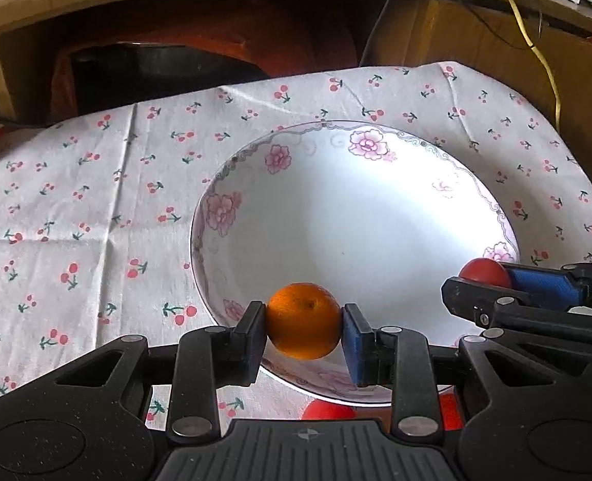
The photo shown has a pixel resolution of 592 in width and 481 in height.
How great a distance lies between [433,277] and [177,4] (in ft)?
1.183

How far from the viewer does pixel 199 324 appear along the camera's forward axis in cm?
20.0

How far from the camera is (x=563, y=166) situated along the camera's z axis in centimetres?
28.7

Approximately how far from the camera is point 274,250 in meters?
0.221

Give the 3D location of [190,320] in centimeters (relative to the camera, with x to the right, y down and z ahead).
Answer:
(-5.7, 4.4, 20.1)

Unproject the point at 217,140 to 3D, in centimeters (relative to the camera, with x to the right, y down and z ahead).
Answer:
(-6.1, -7.7, 28.7)

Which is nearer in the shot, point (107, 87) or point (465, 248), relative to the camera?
point (465, 248)

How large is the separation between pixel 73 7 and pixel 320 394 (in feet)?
0.993

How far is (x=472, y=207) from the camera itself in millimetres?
226

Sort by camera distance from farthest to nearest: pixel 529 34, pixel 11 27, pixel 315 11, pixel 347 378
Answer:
pixel 315 11, pixel 529 34, pixel 11 27, pixel 347 378

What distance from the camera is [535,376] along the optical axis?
7.3 centimetres

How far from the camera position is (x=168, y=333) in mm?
195

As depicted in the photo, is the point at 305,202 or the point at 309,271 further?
the point at 305,202

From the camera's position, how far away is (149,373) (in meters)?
0.091

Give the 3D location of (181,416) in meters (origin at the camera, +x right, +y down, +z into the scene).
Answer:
(-0.022, 0.034, 0.066)

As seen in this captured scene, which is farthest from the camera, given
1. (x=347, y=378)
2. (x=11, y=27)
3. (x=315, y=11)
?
(x=315, y=11)

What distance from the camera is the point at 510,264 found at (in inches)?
6.92

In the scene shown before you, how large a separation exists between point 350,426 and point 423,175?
0.214 metres

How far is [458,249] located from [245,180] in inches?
5.44

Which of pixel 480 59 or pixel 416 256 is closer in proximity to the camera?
pixel 416 256

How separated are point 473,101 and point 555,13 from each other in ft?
0.552

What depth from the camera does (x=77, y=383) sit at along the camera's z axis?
2.97 inches

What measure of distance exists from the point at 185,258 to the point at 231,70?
8.84 inches
